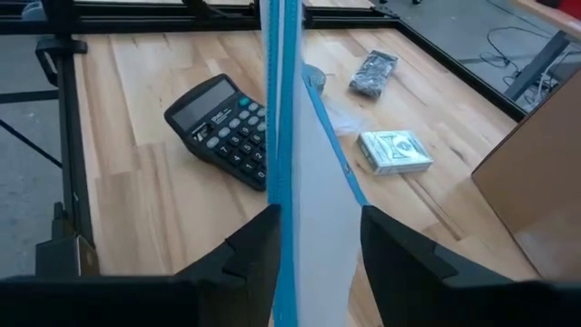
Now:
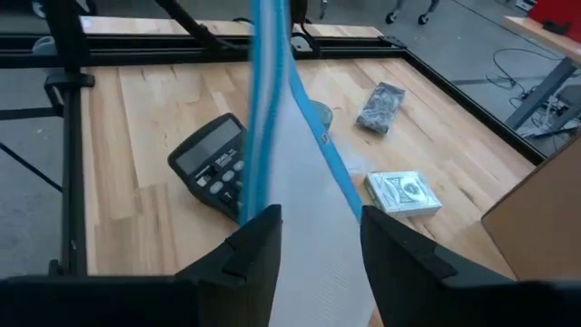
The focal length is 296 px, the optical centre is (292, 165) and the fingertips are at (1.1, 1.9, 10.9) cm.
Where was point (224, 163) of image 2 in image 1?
[220, 120]
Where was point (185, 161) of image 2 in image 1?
[181, 117]
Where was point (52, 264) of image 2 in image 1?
[57, 207]
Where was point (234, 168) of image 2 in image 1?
[230, 125]
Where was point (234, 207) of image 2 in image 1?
[231, 161]
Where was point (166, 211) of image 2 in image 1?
[164, 166]
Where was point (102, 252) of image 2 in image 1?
[104, 203]
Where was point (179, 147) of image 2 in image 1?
[174, 104]
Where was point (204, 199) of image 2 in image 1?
[202, 154]
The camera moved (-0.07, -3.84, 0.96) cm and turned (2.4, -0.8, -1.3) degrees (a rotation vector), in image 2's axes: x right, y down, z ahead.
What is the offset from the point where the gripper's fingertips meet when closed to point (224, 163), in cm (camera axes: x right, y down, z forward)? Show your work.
Match in image 1: (220, 120)
Lens distortion: small
Corrected for the turn = (220, 120) rotated by (-2.4, 0.8, 1.3) degrees = (226, 131)
Parallax in y = 131 - 163 = -32 px
Pixels from centre = 131 - 165 = -34 px
Depth = (focal length * move down - pixels from centre * move ahead) / parallax = (296 * (-3.84) - (-34) * 0.96) / (-32) = (-1136.64 - (-32.64)) / (-32) = -1104 / (-32) = 34.5 cm
Right of the camera = (x - centre x) * depth / focal length = (224 - 292) * 34.5 / 296 = -7.9 cm
Down from the camera = (y - centre y) * depth / focal length = (163 - 165) * 34.5 / 296 = -0.2 cm
From the fingertips = (right, down, depth) - fingertips = (-7.9, -0.2, 34.5) - (1.1, 1.9, 10.9) = (-9.0, -2.1, 23.6) cm
Between the fingers? no
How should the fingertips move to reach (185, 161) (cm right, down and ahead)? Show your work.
Match in image 1: (181, 117)
Lens distortion: small
Corrected for the turn = (181, 117) rotated by (-2.4, 0.8, 1.3) degrees = (187, 127)
Parallax in y = 127 - 161 = -34 px
Pixels from centre = 127 - 165 = -38 px
Depth = (focal length * move down - pixels from centre * move ahead) / parallax = (296 * (-3.84) - (-38) * 0.96) / (-34) = (-1136.64 - (-36.48)) / (-34) = -1100.16 / (-34) = 32.4 cm
Right of the camera = (x - centre x) * depth / focal length = (185 - 292) * 32.4 / 296 = -11.7 cm
Down from the camera = (y - centre y) * depth / focal length = (161 - 165) * 32.4 / 296 = -0.4 cm
From the fingertips = (right, down, depth) - fingertips = (-11.7, -0.4, 32.4) - (1.1, 1.9, 10.9) = (-12.8, -2.3, 21.5) cm
Between the fingers? no
